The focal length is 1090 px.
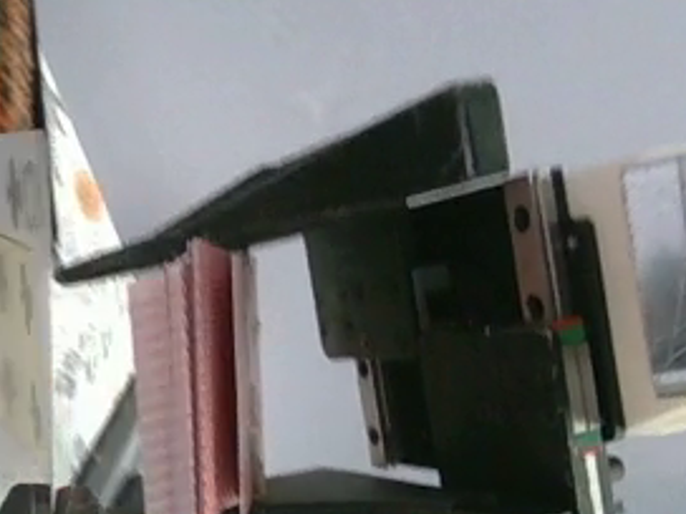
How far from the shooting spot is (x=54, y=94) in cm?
77.3

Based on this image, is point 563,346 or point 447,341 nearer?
point 563,346

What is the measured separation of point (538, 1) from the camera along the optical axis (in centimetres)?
78.4

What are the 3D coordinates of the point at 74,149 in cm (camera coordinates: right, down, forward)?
(-19.7, -8.1, 79.1)

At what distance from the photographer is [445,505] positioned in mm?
262

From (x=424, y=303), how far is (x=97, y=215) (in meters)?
0.547

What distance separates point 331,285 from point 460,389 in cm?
6.0

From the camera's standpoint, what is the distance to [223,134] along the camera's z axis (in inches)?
33.18

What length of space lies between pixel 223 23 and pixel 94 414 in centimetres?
30.0

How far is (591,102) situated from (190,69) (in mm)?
279

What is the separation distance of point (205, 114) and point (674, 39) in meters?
0.317

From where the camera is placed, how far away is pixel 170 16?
2.640 feet

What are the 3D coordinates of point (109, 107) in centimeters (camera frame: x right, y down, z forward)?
(-18.1, -11.7, 83.9)

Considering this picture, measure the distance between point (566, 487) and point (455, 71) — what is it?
58.6 centimetres

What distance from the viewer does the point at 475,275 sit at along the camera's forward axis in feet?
0.941

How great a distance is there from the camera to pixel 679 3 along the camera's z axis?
30.69 inches

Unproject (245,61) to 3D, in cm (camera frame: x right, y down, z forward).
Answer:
(-7.4, -14.3, 81.6)

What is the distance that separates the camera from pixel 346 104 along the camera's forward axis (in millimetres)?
825

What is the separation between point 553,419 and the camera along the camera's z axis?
0.252m
